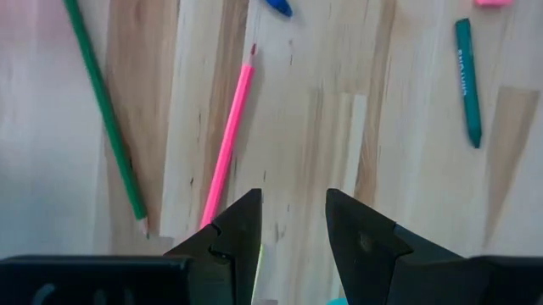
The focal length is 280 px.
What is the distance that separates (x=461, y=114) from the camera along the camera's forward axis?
0.639 ft

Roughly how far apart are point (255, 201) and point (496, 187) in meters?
0.203

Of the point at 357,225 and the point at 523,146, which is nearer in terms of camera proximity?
the point at 357,225

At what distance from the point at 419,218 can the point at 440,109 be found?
3.13 inches

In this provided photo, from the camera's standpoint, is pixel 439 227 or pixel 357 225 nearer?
pixel 357 225

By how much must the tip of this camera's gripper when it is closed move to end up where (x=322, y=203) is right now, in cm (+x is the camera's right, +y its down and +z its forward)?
(2.5, 1.5, 8.5)

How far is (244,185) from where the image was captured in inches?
7.49

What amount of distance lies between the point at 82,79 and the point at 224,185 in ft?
0.382

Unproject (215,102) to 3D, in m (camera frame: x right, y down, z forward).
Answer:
(-0.039, -0.036, 0.184)

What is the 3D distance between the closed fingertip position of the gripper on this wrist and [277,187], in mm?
82

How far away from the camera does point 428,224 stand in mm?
200

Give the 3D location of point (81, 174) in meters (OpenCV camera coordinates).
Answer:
(-0.130, 0.013, 0.183)

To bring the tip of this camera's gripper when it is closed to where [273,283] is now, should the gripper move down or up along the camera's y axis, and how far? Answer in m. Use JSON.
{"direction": "down", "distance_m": 0.073}

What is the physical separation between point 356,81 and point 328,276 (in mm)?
141

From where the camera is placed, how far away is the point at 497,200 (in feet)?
0.663

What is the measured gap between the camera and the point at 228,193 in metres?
0.190

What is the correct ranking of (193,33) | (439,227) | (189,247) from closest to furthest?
1. (189,247)
2. (193,33)
3. (439,227)

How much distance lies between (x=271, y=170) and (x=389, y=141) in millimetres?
85

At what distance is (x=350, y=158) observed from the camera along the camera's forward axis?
19.3 centimetres

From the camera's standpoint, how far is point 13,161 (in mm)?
181

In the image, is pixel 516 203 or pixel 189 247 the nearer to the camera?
pixel 189 247

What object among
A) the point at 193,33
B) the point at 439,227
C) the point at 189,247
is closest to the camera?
the point at 189,247

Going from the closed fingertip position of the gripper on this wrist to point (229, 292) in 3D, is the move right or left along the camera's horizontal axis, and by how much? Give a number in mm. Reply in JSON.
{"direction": "left", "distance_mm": 19}

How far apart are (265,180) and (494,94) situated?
0.175m

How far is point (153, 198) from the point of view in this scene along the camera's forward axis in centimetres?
18.7

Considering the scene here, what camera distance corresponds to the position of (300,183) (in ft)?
0.631

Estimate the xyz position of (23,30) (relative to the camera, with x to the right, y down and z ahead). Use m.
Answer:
(-0.160, -0.079, 0.174)
